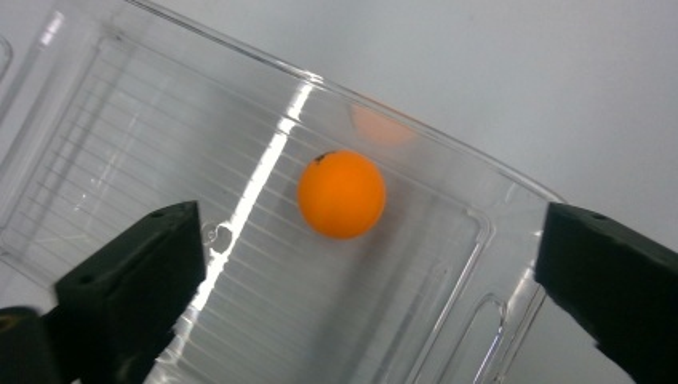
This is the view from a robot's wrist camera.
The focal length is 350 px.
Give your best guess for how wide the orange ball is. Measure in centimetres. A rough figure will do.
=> From the image, the width of the orange ball is estimated at 4 centimetres.
